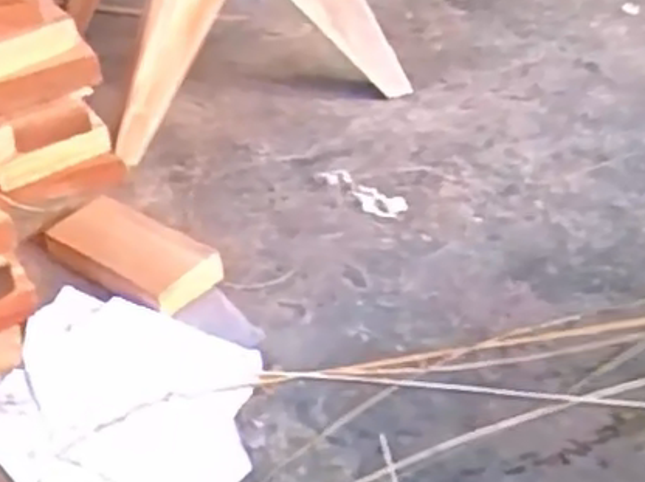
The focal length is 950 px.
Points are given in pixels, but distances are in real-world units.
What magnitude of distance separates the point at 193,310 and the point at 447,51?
779mm

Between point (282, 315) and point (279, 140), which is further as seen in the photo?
point (279, 140)

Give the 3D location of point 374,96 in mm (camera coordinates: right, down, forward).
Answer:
(81, -225, 1483)

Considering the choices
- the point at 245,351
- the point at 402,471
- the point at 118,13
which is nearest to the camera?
the point at 402,471

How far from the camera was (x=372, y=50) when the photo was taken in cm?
142.5

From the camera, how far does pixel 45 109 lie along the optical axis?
48.51 inches

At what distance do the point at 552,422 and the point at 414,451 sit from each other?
0.142 meters

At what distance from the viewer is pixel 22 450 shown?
0.972 m

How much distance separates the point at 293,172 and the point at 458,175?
0.746ft

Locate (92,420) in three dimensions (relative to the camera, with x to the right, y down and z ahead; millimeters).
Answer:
(-240, 187, 990)

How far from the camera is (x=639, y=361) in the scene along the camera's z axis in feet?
3.343

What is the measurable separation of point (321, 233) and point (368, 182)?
0.434ft

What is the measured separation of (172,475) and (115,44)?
102.6cm

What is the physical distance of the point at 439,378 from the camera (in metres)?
1.018

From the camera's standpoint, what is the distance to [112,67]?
5.787 ft

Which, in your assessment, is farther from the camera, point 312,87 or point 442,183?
point 312,87

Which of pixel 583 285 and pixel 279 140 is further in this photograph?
pixel 279 140

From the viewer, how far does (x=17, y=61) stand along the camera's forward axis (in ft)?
3.826

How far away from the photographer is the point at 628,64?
61.80 inches

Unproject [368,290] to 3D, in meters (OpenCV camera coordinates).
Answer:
(0.054, 0.058, 1.130)

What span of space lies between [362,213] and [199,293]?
0.259m

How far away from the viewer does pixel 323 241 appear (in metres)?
1.219

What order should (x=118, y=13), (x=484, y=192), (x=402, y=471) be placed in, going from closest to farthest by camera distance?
1. (x=402, y=471)
2. (x=484, y=192)
3. (x=118, y=13)
